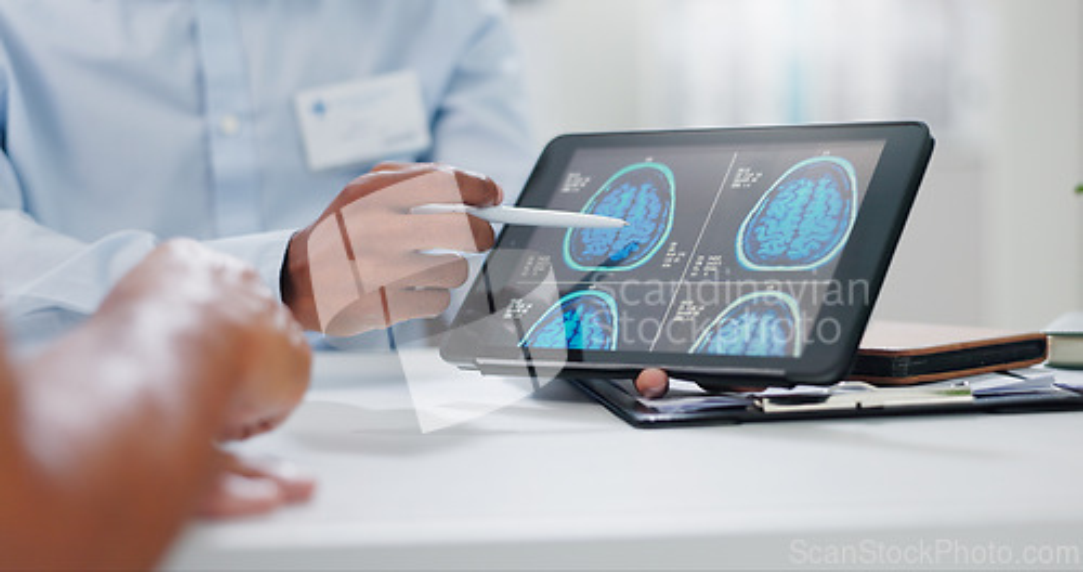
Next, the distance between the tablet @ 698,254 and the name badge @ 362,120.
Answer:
52.5 centimeters
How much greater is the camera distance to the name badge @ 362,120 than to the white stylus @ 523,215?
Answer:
44.8 centimeters
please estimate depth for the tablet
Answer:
74.2 centimeters
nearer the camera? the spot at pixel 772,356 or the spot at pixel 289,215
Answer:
the spot at pixel 772,356
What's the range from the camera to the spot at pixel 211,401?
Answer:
52.2 centimeters
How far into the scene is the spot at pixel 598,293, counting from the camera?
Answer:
75.5 centimeters
